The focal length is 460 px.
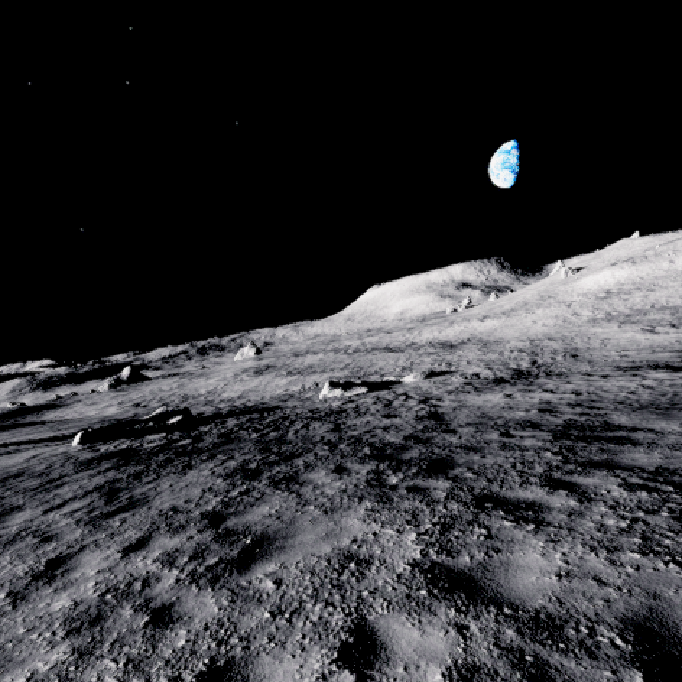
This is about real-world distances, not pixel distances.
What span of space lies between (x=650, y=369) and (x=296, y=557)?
24.0 meters

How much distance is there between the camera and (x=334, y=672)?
311 centimetres

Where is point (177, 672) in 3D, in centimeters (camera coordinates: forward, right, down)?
(328, -122, 247)

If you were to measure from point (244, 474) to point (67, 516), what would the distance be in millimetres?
3437

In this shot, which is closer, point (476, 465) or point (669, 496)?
point (669, 496)

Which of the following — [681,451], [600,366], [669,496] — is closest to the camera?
[669,496]

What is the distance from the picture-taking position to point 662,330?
123 ft

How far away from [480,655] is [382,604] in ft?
3.28

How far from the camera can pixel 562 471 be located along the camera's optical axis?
277 inches

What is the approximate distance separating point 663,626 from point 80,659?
4.33m

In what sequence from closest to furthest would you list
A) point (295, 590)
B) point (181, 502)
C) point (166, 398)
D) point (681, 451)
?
point (295, 590)
point (681, 451)
point (181, 502)
point (166, 398)

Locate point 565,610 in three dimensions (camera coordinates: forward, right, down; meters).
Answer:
(3.46, 1.63, 1.98)

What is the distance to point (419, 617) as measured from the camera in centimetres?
363

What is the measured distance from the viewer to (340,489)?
7753 mm

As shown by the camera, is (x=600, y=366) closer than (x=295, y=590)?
No

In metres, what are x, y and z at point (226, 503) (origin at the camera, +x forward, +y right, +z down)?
(7.69, -1.98, 2.80)

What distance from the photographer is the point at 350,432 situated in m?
14.2

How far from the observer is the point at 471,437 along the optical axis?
1101cm

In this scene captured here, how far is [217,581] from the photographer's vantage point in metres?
4.74

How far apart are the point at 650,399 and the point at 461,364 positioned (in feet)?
86.1

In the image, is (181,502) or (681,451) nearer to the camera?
(681,451)

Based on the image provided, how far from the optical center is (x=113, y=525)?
7221 millimetres

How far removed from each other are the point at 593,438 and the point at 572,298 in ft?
213
